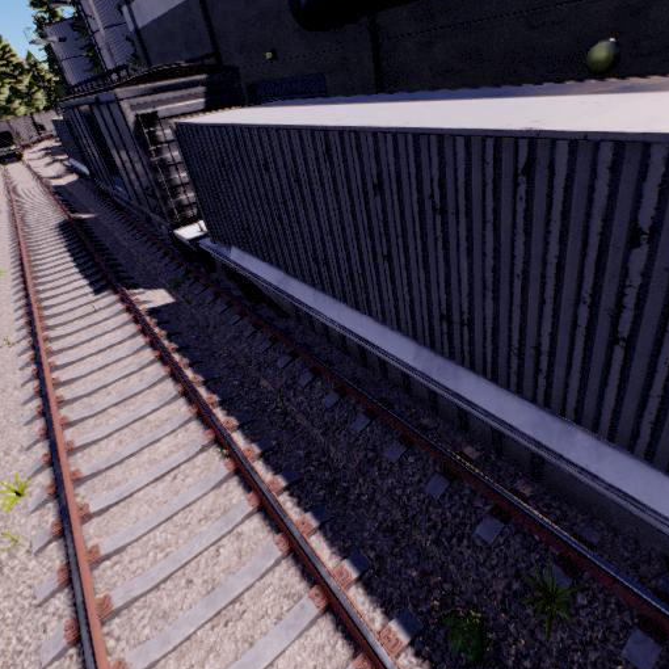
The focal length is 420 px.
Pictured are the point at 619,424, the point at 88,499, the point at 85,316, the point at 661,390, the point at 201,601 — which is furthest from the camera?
the point at 85,316

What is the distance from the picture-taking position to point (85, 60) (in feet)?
141

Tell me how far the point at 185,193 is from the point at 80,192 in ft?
69.2

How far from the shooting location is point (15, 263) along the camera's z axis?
1654 centimetres

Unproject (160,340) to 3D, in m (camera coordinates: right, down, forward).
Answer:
(-3.56, 0.08, 9.07)

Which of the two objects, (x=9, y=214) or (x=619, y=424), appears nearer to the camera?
(x=619, y=424)

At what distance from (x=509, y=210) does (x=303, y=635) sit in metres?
4.42

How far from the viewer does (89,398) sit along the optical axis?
8420mm

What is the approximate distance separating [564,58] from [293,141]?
483 cm

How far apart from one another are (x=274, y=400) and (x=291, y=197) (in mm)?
3469

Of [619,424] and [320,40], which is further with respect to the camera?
[320,40]

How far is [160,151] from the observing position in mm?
10445

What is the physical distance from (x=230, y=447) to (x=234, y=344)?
3.19 meters

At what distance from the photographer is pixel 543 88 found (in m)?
4.27

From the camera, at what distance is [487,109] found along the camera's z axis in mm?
3672

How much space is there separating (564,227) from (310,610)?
14.1 feet

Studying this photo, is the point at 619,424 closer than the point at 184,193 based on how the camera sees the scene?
Yes

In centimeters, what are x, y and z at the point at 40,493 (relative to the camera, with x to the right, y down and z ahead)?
(-415, 223, 652)

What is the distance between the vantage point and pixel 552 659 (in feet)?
12.6

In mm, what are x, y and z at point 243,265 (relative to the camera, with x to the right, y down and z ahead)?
(-1768, -1391, 8388)

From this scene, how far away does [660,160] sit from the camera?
6.99 feet

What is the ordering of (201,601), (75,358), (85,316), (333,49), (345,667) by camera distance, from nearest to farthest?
1. (345,667)
2. (201,601)
3. (75,358)
4. (333,49)
5. (85,316)

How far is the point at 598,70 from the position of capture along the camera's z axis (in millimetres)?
5794
